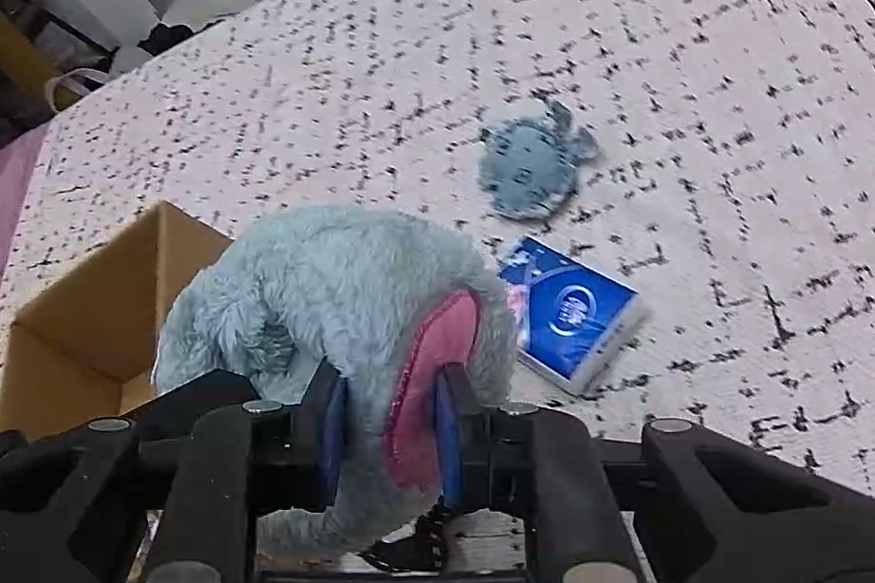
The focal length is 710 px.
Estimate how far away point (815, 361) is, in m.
0.251
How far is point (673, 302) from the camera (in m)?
0.304
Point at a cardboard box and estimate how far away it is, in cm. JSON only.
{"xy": [80, 357], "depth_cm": 42.3}
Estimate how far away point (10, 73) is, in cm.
113.1
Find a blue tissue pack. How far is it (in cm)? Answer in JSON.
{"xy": [575, 314], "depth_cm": 30.1}
